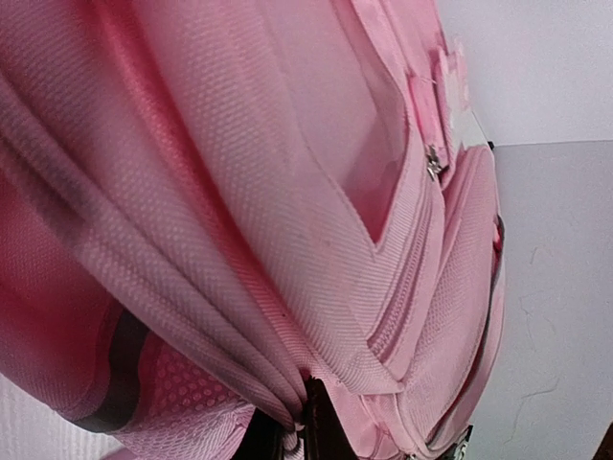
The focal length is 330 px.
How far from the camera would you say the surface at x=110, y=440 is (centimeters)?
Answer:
It's about 12 cm away.
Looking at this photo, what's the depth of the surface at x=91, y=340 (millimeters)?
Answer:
Looks like 79 mm.
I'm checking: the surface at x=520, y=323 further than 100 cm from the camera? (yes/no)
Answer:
no
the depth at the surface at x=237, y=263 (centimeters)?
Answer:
It's about 9 cm away.
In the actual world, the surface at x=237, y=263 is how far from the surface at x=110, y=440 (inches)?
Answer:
They're about 5 in apart.
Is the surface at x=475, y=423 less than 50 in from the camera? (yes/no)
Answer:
yes
